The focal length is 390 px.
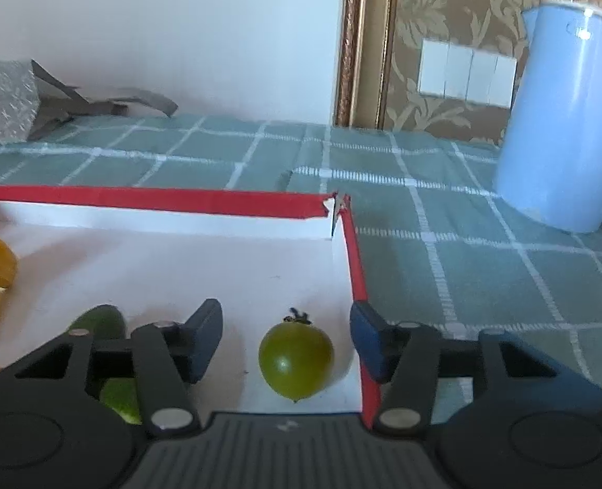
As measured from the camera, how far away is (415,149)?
493 millimetres

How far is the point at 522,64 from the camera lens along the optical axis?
53.5 cm

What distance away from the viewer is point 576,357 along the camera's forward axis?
0.200 meters

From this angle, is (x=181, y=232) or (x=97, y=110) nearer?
(x=181, y=232)

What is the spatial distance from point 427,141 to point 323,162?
0.617 ft

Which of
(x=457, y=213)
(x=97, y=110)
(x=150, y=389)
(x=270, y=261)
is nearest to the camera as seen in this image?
(x=150, y=389)

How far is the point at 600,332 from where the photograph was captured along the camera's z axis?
21.6cm

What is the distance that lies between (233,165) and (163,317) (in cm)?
23.4

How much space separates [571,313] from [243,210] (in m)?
0.257

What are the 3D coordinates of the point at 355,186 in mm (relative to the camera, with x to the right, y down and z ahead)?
(55, -57, 382)

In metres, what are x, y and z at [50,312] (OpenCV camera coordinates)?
(-0.152, 0.045, 0.200)

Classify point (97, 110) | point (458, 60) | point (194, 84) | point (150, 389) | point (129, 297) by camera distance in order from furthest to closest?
point (194, 84) > point (97, 110) > point (458, 60) > point (129, 297) > point (150, 389)

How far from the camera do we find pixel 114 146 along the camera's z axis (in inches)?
17.18

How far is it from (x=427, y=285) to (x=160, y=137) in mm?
377

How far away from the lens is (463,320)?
232 millimetres

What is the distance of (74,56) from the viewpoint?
2.112 feet

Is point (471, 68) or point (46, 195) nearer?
point (46, 195)

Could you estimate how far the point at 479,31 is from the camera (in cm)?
51.6

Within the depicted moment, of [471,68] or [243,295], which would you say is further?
[471,68]

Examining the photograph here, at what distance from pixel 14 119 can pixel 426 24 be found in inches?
24.93

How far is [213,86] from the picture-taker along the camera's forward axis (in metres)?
0.679

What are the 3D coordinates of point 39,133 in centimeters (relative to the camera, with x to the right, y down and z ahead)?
(-36.7, -15.0, 44.0)

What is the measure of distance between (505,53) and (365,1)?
0.832 ft
